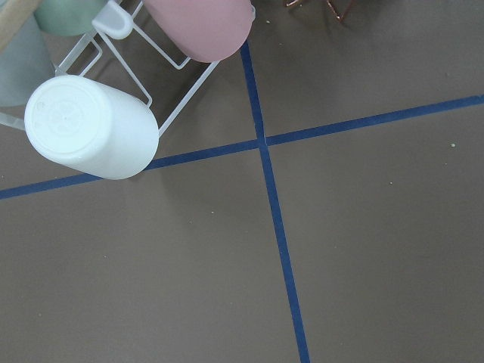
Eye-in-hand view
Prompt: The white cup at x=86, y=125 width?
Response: Width-wise, the white cup at x=86, y=125 comes in at 6cm.

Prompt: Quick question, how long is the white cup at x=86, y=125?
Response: Measured end to end, the white cup at x=86, y=125 is approximately 10cm.

